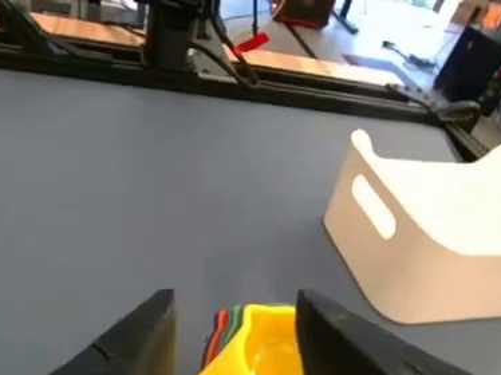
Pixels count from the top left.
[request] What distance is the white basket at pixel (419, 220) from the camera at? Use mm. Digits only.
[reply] 266
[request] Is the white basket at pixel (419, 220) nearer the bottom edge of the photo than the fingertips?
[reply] no
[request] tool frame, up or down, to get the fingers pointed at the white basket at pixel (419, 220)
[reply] down
